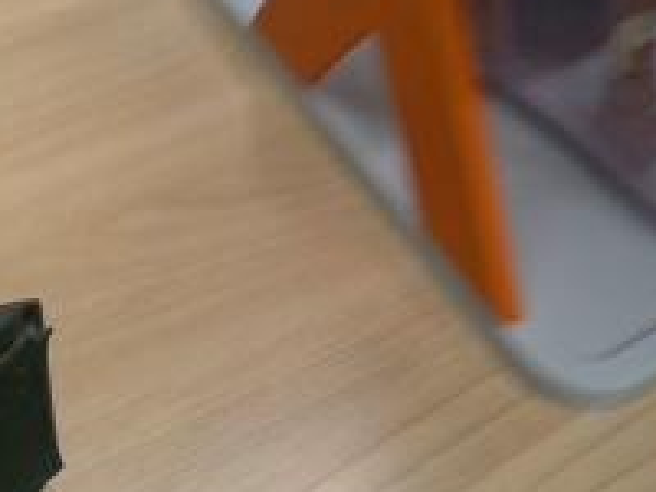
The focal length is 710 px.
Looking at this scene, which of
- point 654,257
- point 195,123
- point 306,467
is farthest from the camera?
point 195,123

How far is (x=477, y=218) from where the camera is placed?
180mm

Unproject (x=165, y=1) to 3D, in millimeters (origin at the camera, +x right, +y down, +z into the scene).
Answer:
(-66, -98, 288)

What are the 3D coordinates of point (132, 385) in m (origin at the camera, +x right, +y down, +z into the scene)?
(-0.053, 0.038, 0.190)

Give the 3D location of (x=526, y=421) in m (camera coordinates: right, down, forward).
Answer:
(0.052, 0.047, 0.189)

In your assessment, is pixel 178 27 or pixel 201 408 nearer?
pixel 201 408

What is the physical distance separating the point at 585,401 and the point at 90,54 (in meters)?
0.209

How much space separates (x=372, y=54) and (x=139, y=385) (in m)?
0.145

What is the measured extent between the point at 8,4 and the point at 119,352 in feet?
0.555

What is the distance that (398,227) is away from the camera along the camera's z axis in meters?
0.222

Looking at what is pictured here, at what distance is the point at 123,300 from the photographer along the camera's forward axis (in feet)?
0.674

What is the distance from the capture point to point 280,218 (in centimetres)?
22.6

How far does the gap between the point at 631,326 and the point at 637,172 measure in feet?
0.153

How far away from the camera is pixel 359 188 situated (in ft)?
0.769

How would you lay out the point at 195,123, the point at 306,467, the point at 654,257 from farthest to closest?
1. the point at 195,123
2. the point at 654,257
3. the point at 306,467

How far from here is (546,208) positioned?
8.77 inches

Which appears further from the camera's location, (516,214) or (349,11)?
(516,214)

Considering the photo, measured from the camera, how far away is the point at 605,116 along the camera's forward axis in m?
0.220

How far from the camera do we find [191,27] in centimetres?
27.9

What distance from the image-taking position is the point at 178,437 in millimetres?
182

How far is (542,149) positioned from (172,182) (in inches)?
4.77

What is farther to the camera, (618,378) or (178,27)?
(178,27)

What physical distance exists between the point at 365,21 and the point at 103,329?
111mm
